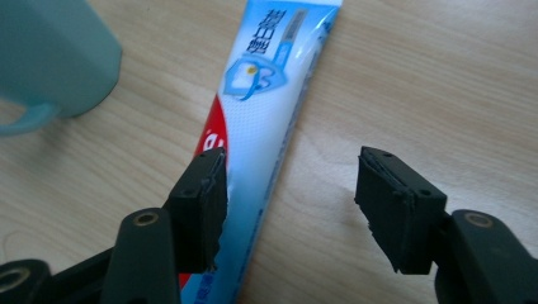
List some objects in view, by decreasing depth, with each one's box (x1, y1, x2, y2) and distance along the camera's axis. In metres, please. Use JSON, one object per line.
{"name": "light blue cup", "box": [0, 0, 122, 136], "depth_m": 0.143}
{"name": "blue toothpaste tube", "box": [180, 0, 341, 304], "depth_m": 0.142}

